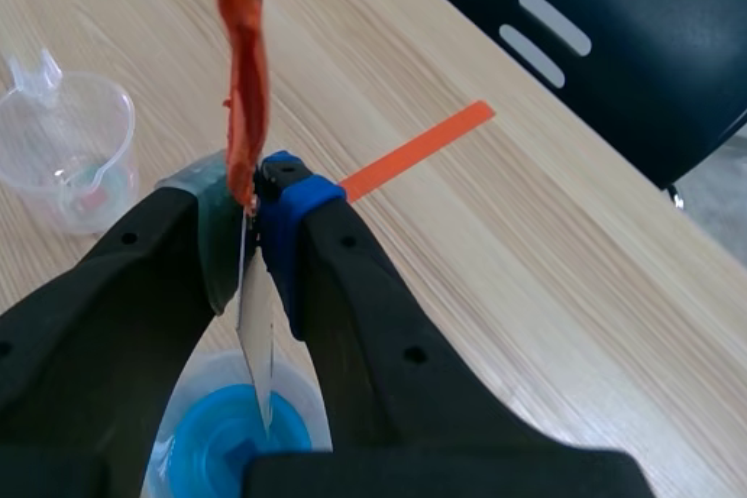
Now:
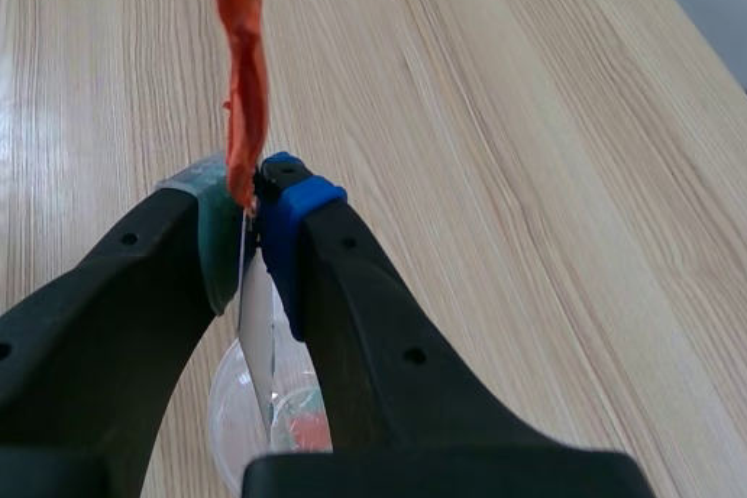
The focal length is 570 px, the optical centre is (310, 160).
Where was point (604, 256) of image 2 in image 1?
[283, 35]
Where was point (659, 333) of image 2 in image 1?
[327, 67]
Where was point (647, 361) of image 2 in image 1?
[322, 84]
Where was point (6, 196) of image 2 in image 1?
out of view
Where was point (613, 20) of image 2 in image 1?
out of view
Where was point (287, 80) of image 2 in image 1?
out of view
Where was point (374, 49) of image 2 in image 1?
out of view
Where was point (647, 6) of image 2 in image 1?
out of view
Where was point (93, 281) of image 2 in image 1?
on the gripper
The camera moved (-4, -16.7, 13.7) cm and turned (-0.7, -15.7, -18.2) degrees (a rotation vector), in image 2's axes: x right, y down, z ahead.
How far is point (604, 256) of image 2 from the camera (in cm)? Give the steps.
Same point in image 1: (283, 35)
Lens distortion: small
With the camera's turn undone = (283, 35) rotated by (0.7, 15.7, 18.2) degrees = (483, 46)
Disparity in y = 46 - 256 = -210 px
Pixels from centre = 46 - 160 = -114 px
Depth = (focal length * move down - pixels from centre * move ahead) / disparity = (570 * (-16.7) - (-114) * 13.7) / (-210) = (-9519 - (-1561.8)) / (-210) = -7957.2 / (-210) = 37.9 cm
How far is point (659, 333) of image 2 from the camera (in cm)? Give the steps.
Same point in image 1: (327, 67)
Lens distortion: small
With the camera's turn undone = (327, 67) rotated by (0.7, 15.7, 18.2) degrees = (518, 91)
Disparity in y = 91 - 333 = -242 px
Pixels from centre = 91 - 160 = -69 px
Depth = (focal length * move down - pixels from centre * move ahead) / disparity = (570 * (-16.7) - (-69) * 13.7) / (-242) = (-9519 - (-945.3)) / (-242) = -8573.7 / (-242) = 35.4 cm
